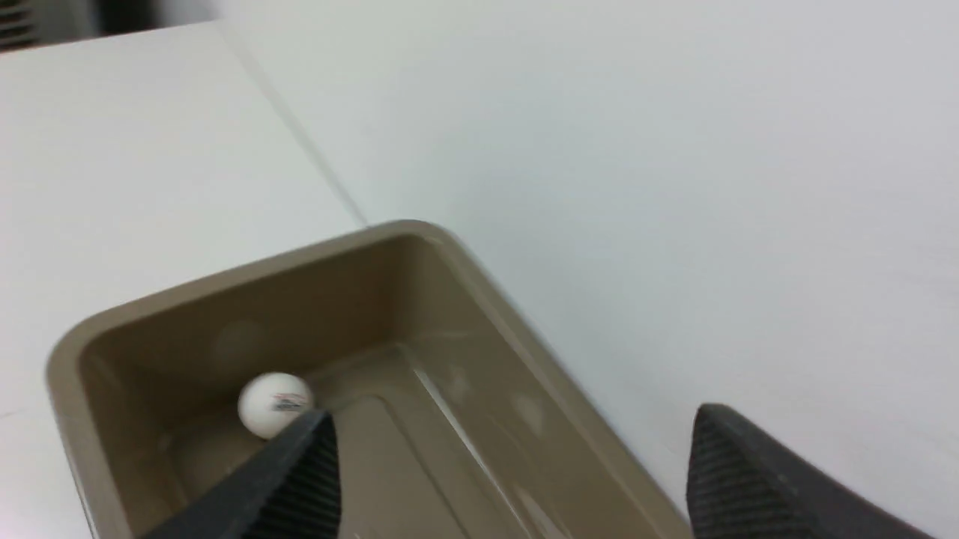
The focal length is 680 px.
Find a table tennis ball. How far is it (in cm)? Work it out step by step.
Location: (274, 395)
Edge pixels: (242, 423), (301, 379)
Apparent span = sqrt((301 - 242)^2 + (423 - 379)^2) = 74 px
Actual span: about 4.3 cm
Depth = focal length * actual span / apparent span = 680 * 4.3 / 74 = 39.5 cm
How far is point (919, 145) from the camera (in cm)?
19.3
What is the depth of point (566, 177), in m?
0.32
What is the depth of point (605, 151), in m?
0.29
